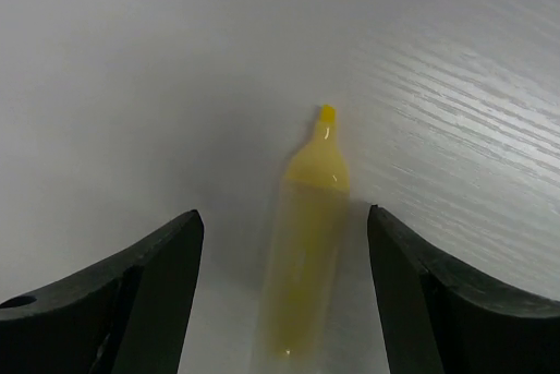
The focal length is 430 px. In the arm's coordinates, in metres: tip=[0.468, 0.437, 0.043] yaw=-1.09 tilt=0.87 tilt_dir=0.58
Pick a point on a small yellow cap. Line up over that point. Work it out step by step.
Small yellow cap: pixel (327, 116)
Going straight down, the gripper lands at: (284, 218)
Gap right in the picture ≈ 0.016 m
Gap up in the picture ≈ 0.035 m
Picture right, in the arm's axes = (cos(yaw), sin(yaw)) = (cos(-1.09), sin(-1.09)) = (0.462, -0.887)
Picture up, in the arm's axes = (-sin(yaw), cos(yaw)) = (0.887, 0.462)
Move = gap right × picture right + gap up × picture up = 0.016 × (0.462, -0.887) + 0.035 × (0.887, 0.462) = (0.038, 0.002) m
New position = tip + move = (0.468, 0.437) + (0.038, 0.002) = (0.506, 0.439) m
Distance to move = √(0.038² + 0.002²) = 0.038 m
Already lined up (within 0.02 m)? 0.038 ≥ 0.02, so no
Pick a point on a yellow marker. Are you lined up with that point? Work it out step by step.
Yellow marker: pixel (313, 205)
Going straight down, the gripper lands at: (284, 218)
Gap right in the picture ≈ 0.010 m
Gap up in the picture ≈ 0.005 m
Picture right, in the arm's axes = (cos(yaw), sin(yaw)) = (cos(-1.09), sin(-1.09)) = (0.462, -0.887)
Picture up, in the arm's axes = (-sin(yaw), cos(yaw)) = (0.887, 0.462)
Move = gap right × picture right + gap up × picture up = 0.010 × (0.462, -0.887) + 0.005 × (0.887, 0.462) = (0.009, -0.007) m
New position = tip + move = (0.468, 0.437) + (0.009, -0.007) = (0.477, 0.430) m
Distance to move = √(0.009² + (-0.007)²) = 0.011 m
Lined up (within 0.02 m)? 0.011 < 0.02, so yes
